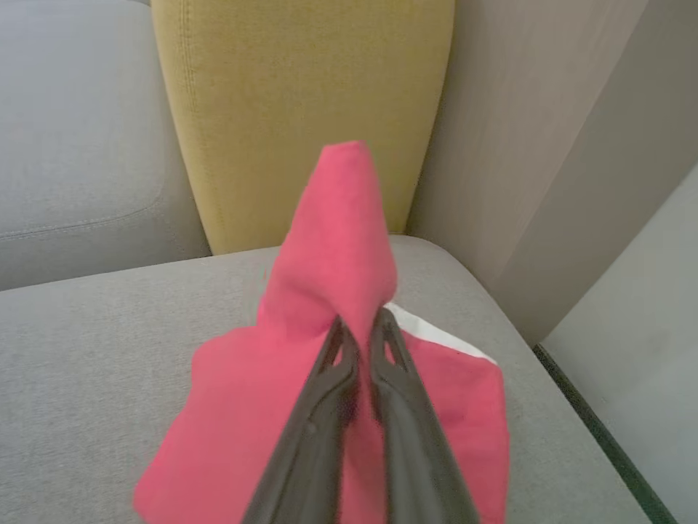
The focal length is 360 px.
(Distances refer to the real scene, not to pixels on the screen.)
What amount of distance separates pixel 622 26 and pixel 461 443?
31.7cm

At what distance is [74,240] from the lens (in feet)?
1.480

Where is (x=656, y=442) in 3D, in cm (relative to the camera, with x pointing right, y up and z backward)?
(44.5, -25.9, -47.0)

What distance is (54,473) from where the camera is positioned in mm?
212

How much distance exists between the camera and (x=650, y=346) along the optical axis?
465 mm

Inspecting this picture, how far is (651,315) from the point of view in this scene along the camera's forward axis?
1.509 feet

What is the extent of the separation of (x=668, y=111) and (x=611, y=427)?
471mm

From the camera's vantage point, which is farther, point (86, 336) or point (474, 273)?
point (474, 273)

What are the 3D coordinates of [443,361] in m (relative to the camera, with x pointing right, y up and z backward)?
(0.070, -0.074, -0.259)

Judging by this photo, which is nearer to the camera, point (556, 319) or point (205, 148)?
point (205, 148)

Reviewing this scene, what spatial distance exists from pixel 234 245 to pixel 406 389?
458mm

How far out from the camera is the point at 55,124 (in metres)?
0.559

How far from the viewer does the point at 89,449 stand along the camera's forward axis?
22.5cm

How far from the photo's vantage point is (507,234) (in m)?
0.396

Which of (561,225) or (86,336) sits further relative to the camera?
(561,225)

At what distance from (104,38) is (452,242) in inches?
37.54

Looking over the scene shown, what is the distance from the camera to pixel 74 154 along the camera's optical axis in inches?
20.33
